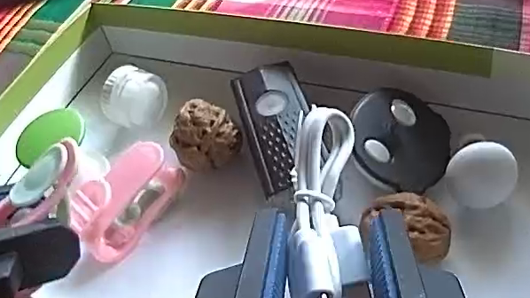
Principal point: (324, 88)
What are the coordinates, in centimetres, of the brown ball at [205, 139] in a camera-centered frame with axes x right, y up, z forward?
(-4.4, -1.9, 20.2)

